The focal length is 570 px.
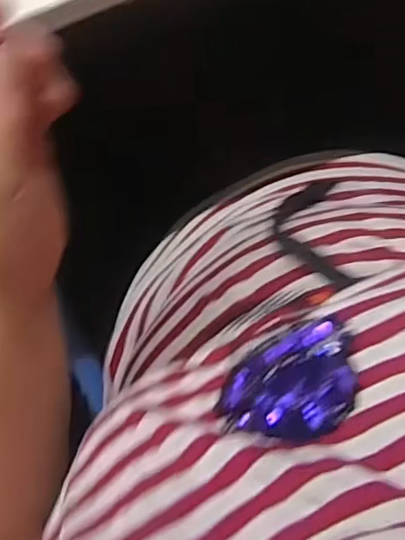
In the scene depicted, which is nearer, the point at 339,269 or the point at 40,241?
the point at 40,241

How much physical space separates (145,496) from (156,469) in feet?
0.039

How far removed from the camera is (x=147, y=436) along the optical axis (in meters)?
0.284

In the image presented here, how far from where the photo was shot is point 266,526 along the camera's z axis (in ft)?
0.773

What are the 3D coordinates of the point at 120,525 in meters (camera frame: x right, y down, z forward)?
(-0.033, 0.106, 0.260)

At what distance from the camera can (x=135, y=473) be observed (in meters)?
0.274

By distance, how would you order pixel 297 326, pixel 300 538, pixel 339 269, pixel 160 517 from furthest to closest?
pixel 339 269 > pixel 297 326 > pixel 160 517 > pixel 300 538

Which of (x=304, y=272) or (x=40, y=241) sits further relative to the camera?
(x=304, y=272)

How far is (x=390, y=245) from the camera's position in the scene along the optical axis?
330mm

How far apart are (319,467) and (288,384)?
0.151 ft

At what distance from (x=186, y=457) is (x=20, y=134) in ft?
0.523

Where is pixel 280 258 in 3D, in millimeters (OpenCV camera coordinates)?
(48, -8, 344)

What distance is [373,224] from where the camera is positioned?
34.4 centimetres

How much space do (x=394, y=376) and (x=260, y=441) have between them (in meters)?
0.065

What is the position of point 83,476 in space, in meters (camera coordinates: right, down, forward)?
(-0.056, 0.097, 0.294)

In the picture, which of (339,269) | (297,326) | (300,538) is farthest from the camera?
(339,269)

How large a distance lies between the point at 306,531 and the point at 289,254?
0.158 metres

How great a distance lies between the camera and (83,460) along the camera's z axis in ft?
0.995

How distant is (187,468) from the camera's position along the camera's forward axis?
0.263 metres

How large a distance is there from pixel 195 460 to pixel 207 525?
27mm

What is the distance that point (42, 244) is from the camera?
281 mm

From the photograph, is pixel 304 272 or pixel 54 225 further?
pixel 304 272

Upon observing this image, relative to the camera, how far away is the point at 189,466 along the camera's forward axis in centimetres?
26.4
